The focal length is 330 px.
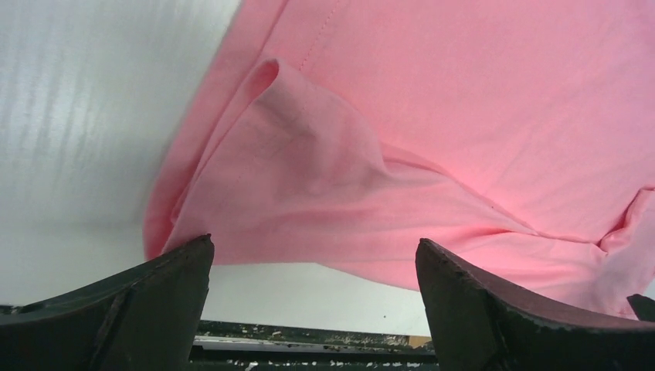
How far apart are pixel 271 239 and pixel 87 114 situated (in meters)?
0.097

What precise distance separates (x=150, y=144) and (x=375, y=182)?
111 mm

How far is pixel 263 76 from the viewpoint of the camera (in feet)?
0.449

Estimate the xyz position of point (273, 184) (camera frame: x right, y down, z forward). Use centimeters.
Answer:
(-2.8, -0.2, 15.9)

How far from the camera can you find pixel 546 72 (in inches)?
7.96

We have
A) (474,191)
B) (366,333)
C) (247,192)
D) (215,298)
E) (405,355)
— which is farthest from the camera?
(405,355)

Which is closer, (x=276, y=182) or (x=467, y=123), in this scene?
(x=276, y=182)

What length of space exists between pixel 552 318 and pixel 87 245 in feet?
0.564

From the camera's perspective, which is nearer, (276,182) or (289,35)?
(289,35)

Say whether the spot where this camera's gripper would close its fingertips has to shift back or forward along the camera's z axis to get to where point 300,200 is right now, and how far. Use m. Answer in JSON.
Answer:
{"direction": "forward", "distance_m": 0.022}

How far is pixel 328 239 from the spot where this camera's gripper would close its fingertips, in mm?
49

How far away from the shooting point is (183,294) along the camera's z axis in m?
0.115

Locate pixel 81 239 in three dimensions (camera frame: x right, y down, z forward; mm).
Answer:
(-110, 22, 143)

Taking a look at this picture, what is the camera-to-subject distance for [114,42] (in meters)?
0.117

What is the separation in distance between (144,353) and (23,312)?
0.108 ft

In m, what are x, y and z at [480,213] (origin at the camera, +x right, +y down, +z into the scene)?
(0.107, 0.018, 0.240)

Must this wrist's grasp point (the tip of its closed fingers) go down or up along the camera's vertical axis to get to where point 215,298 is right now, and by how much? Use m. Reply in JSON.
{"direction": "down", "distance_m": 0.038}

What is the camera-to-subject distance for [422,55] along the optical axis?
0.165 meters

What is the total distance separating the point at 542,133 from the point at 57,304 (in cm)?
26.5

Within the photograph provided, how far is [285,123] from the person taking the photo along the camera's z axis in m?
0.146

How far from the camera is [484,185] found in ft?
0.752

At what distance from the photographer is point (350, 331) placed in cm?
25.0

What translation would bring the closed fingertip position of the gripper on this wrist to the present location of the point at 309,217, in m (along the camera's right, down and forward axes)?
(-0.005, -0.008, 0.033)

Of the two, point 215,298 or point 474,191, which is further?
point 474,191

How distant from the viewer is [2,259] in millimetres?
135

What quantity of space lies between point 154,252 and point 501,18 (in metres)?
0.211

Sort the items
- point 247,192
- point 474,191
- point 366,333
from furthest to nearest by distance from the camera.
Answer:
point 366,333 > point 474,191 > point 247,192
